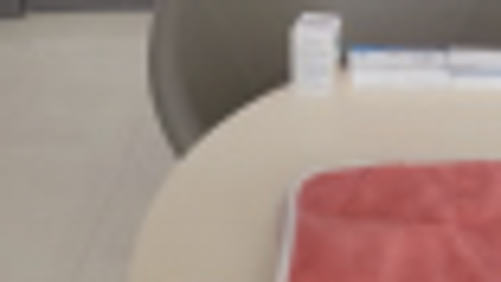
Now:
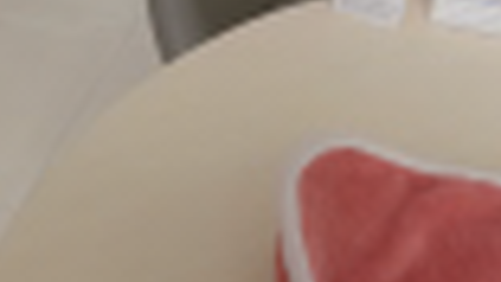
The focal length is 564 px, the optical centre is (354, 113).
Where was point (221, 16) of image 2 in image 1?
[216, 113]
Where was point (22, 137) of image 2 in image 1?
[51, 250]
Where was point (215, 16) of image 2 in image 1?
[210, 116]
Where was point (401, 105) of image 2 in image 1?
[339, 133]
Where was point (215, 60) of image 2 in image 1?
[234, 127]
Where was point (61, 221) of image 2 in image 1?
[173, 210]
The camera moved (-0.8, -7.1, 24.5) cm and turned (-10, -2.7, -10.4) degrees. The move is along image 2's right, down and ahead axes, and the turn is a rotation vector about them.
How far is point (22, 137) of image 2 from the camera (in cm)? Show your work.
In image 1: (51, 250)
Lens distortion: too large to triangulate
Depth by eye ≈ 114.0 cm
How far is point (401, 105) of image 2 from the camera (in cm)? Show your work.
In image 1: (339, 133)
Lens distortion: small
Without the rotation = (339, 133) rotated by (10, 2.7, 10.4) degrees = (371, 34)
Parallax in y = 34 - 105 = -71 px
Pixels from centre = 34 - 113 = -79 px
Depth = (focal length × move down - pixels from centre × move ahead) / parallax = (564 × (-7.1) - (-79) × 24.5) / (-71) = (-4004.4 - (-1935.5)) / (-71) = -2068.9 / (-71) = 29.1 cm
